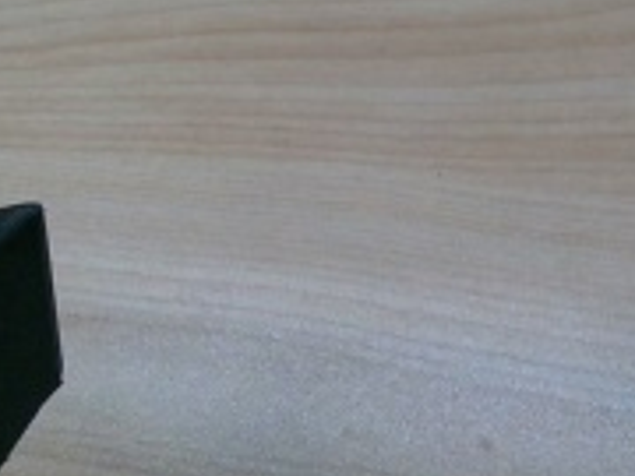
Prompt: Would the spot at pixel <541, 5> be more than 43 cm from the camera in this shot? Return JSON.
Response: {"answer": false}

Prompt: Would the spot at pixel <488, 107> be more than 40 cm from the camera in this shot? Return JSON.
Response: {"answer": false}

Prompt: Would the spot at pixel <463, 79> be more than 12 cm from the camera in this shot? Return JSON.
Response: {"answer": true}

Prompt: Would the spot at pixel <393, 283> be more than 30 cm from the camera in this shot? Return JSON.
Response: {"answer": false}

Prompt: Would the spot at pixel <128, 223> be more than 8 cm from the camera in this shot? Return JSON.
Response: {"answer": true}

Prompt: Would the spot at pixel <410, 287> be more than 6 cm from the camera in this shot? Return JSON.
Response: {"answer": true}

